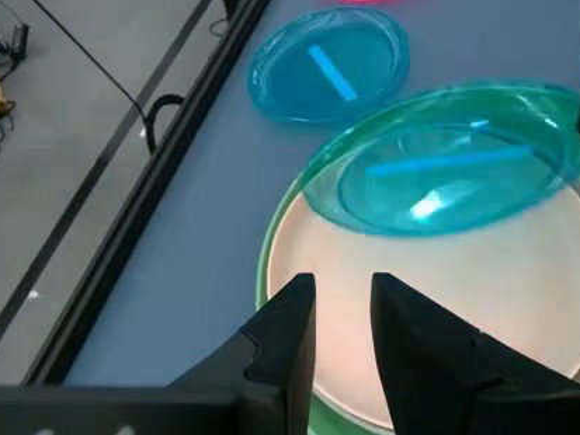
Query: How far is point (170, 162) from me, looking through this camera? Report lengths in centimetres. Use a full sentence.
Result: The distance from the camera to point (170, 162) is 43.5cm.
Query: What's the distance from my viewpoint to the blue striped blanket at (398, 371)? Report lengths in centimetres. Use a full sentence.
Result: I don't see any blue striped blanket in this image.
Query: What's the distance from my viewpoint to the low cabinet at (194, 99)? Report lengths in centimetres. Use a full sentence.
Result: I can't answer that: there isn't a low cabinet in the photo.
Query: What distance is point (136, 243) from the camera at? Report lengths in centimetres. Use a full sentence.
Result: The camera is separated from point (136, 243) by 40.4cm.
